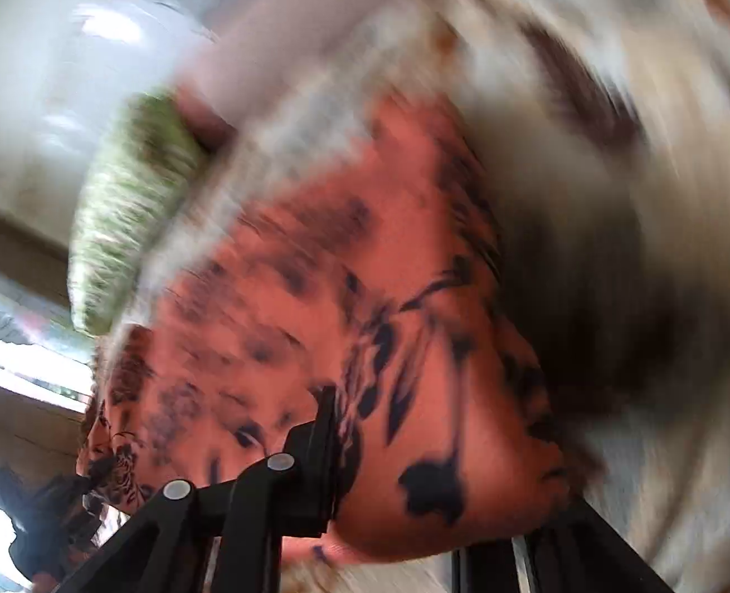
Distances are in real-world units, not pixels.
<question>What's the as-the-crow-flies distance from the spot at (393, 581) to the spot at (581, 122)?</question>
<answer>Approximately 23.7 centimetres.</answer>
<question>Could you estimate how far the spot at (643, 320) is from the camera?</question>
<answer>Approximately 9.3 centimetres.</answer>
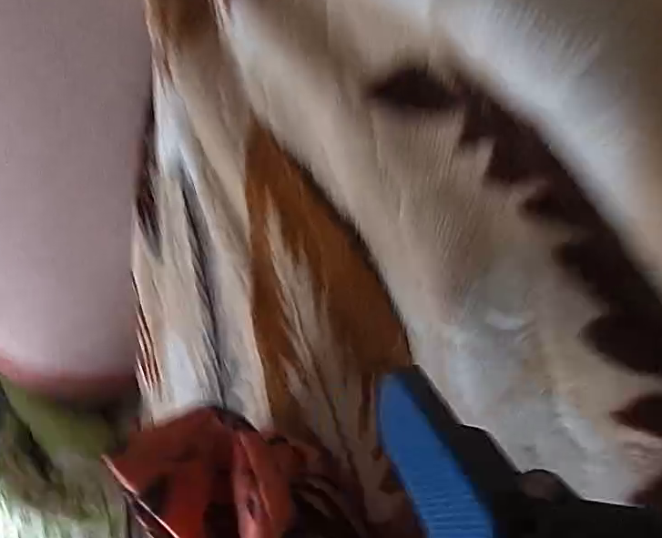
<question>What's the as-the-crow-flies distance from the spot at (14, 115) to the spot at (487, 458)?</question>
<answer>Approximately 44.1 centimetres.</answer>
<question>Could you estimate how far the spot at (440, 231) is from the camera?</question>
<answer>Approximately 12.5 centimetres.</answer>
